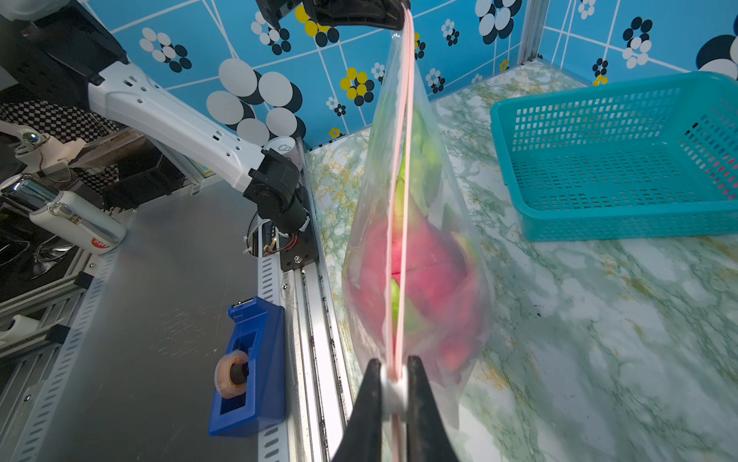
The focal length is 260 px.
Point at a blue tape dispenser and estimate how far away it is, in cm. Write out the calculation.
Location: (252, 368)
Endpoints: (216, 364), (285, 371)
Size in the image = √((285 − 216)² + (371 − 364)²) = 69 px
Real size ≈ 8.8 cm
Distance from the camera = focal length × real size ÷ size in the image = 260 × 8.8 ÷ 69 = 33.2 cm
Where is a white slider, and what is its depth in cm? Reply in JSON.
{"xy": [393, 390], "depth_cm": 8.1}
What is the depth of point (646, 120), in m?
0.46
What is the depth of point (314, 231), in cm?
51.2
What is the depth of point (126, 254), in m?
0.57
